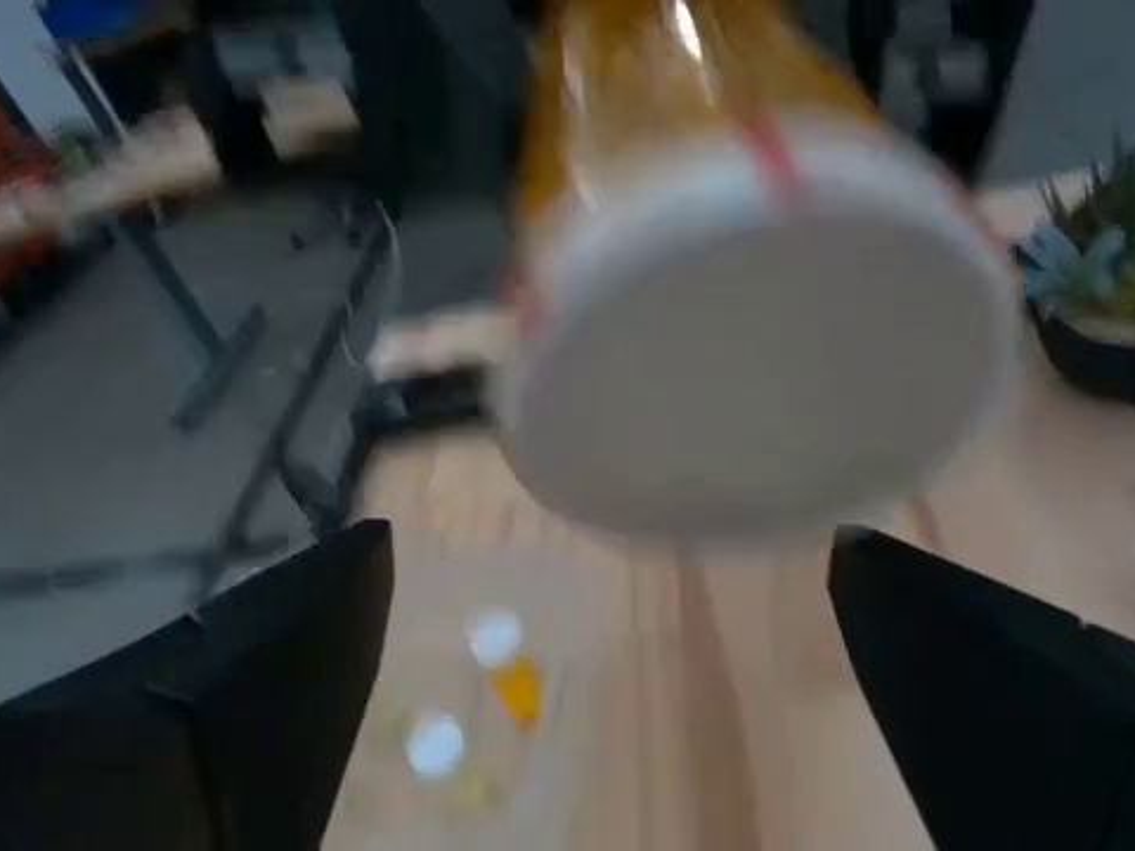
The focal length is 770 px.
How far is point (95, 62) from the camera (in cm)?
350.7
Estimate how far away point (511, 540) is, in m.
0.522
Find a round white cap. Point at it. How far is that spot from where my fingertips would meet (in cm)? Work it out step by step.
Where the fingertips would meet: pixel (630, 568), depth ~ 11.0 cm
Round white cap: pixel (750, 377), depth ~ 6.4 cm
Ahead = object depth - fingertip depth = 6.4 - 11.0 = -4.6 cm
Right of the fingertips ~ 0.6 cm
Down from the fingertips ~ -2.4 cm
Distance = sqrt(ahead**2 + right**2 + down**2) = sqrt((-4.6)**2 + 0.6**2 + (-2.4)**2) = 5.2 cm
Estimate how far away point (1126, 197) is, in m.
0.445
